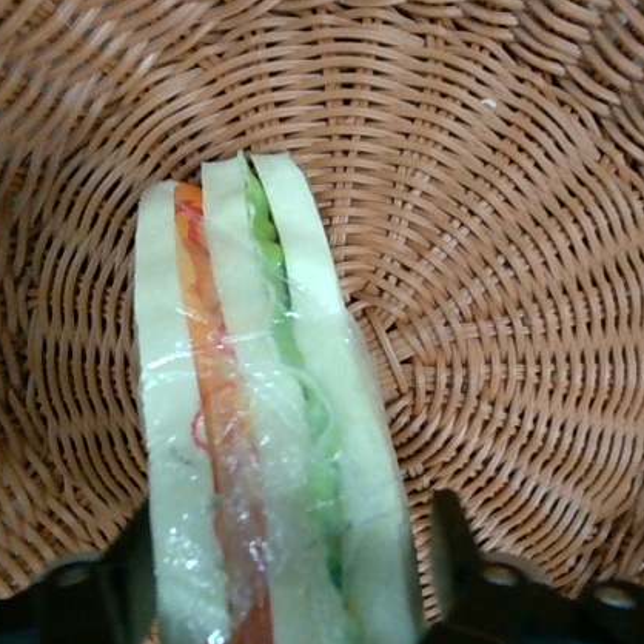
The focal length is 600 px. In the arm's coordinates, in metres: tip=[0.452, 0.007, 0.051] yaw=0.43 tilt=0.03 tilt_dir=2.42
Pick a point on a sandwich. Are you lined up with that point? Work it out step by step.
Sandwich: at (254, 407)
Going straight down, the gripper lands at: (308, 513)
Error right in the picture: about -0.008 m
Error up in the picture: about 0.041 m
Picture right, in the arm's axes = (cos(yaw), sin(yaw)) = (cos(0.43), sin(0.43)) = (0.909, 0.417)
Picture up, in the arm's axes = (-sin(yaw), cos(yaw)) = (-0.417, 0.909)
Move = error right * picture right + error up * picture up = -0.008 * (0.909, 0.417) + 0.041 * (-0.417, 0.909) = (-0.024, 0.034) m
Target = tip + move = (0.452, 0.007) + (-0.024, 0.034) = (0.428, 0.041) m
Length of the move = sqrt((-0.024)^2 + 0.034^2) = 0.042 m
Lined up (within 0.02 m)? 0.042 >= 0.02, so no
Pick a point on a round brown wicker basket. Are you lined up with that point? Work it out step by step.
Round brown wicker basket: at (549, 251)
Going straight down, the gripper lands at: (308, 513)
Error right in the picture: about 0.075 m
Error up in the picture: about 0.069 m
Picture right, in the arm's axes = (cos(yaw), sin(yaw)) = (cos(0.43), sin(0.43)) = (0.909, 0.417)
Picture up, in the arm's axes = (-sin(yaw), cos(yaw)) = (-0.417, 0.909)
Move = error right * picture right + error up * picture up = 0.075 * (0.909, 0.417) + 0.069 * (-0.417, 0.909) = (0.039, 0.094) m
Target = tip + move = (0.452, 0.007) + (0.039, 0.094) = (0.491, 0.101) m
Length of the move = sqrt(0.039^2 + 0.094^2) = 0.102 m
Lined up (within 0.02 m)? 0.102 >= 0.02, so no
